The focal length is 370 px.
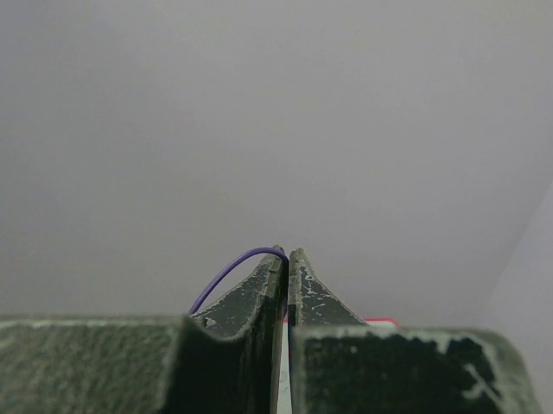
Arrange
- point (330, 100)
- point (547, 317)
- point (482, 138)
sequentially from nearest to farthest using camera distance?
point (330, 100) < point (482, 138) < point (547, 317)

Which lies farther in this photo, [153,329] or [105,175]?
[105,175]

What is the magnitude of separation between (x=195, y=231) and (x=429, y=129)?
47.3 centimetres

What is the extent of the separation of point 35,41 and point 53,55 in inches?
0.85

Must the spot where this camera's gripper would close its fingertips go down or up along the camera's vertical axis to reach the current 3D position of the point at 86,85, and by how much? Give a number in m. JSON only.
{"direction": "up", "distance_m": 0.180}

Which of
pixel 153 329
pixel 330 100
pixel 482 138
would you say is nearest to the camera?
pixel 153 329

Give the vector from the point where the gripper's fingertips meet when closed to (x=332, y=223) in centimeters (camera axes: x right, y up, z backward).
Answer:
(10.5, -1.5, -57.8)

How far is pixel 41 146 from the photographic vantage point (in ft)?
1.751

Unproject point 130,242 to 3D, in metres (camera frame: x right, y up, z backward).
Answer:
(-0.240, -0.059, -0.633)

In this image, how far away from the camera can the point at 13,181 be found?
54.4 centimetres

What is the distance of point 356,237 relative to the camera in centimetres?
76.0

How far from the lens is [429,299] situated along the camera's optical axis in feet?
2.995

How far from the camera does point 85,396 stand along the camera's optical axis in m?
0.031

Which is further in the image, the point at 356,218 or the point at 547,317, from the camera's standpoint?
the point at 547,317

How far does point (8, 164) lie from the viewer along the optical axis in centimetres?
53.3

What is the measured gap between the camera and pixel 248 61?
1.821ft

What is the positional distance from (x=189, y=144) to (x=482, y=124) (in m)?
0.568

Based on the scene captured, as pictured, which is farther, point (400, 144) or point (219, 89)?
point (400, 144)

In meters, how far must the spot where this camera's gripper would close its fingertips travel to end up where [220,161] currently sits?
0.483

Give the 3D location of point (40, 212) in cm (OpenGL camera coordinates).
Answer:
(-34.7, -0.8, -57.3)

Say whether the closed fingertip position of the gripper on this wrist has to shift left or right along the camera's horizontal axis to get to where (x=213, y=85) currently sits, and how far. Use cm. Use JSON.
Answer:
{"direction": "left", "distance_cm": 9.6}

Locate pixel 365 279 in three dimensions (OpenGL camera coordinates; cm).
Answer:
(19.8, -16.0, -81.7)

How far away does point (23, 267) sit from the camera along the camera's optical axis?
1.977 ft

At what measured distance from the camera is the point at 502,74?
2.230 ft

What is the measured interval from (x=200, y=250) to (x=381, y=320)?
42.1cm

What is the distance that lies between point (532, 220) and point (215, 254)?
0.782 m

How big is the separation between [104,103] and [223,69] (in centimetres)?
17.0
